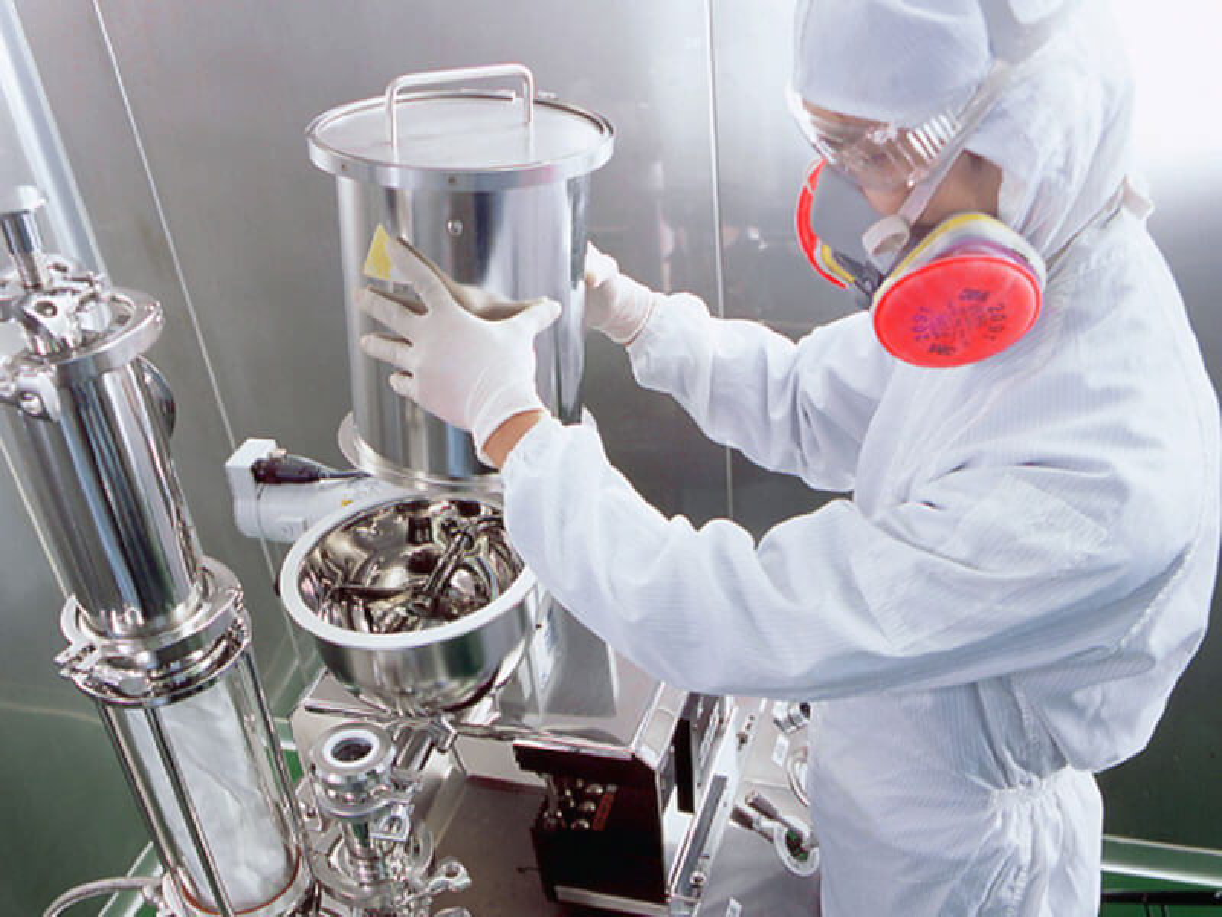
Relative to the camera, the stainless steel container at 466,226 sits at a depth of 116.7 cm.
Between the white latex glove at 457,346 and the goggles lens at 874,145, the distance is 36.2 cm.
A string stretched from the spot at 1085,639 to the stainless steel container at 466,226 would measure 57.1 cm.
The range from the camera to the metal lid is 121.3 cm.
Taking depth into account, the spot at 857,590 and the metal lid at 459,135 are 48.9 cm apart.
